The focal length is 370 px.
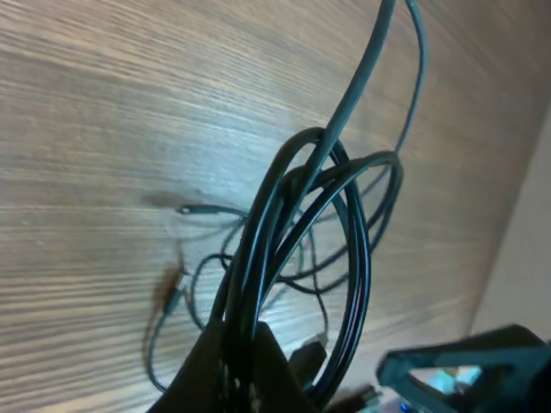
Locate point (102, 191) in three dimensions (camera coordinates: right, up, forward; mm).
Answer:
(-107, 10, 221)

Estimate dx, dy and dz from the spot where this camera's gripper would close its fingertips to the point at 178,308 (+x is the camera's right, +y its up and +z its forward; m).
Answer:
(-0.067, -0.046, 0.192)

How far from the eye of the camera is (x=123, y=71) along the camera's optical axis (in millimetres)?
212

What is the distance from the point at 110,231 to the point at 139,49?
4.48 inches

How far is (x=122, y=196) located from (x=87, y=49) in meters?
0.088

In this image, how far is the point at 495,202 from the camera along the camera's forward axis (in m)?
0.720

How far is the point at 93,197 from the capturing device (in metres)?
0.219

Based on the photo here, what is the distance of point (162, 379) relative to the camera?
0.967 ft

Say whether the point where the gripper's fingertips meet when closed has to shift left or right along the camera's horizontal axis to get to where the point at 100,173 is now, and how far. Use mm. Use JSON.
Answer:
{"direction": "left", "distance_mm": 97}

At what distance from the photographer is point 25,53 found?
0.177m

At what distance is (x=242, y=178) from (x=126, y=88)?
0.112m

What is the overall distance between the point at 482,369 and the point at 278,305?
203 millimetres

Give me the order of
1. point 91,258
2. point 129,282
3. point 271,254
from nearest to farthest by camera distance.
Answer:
point 271,254, point 91,258, point 129,282

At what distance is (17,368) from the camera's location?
0.701 ft

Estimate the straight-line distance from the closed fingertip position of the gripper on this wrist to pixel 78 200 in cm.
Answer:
16.5

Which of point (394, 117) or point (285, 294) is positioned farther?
point (394, 117)

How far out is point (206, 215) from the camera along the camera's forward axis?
0.919 feet

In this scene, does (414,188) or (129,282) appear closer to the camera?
(129,282)

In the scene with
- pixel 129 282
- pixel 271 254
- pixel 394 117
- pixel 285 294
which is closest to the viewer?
pixel 271 254

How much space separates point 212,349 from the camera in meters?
0.074

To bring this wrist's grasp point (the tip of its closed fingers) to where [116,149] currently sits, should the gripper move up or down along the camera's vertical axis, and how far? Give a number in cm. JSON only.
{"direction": "up", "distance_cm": 6.9}

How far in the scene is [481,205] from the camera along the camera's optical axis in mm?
673

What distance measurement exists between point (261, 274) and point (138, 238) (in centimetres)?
18.0

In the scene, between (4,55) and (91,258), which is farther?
(91,258)

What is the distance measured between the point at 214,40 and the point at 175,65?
1.36 inches

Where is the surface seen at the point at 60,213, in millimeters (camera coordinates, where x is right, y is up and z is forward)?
(-127, -4, 208)

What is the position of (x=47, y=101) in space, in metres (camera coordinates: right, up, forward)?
(-0.123, 0.057, 0.189)
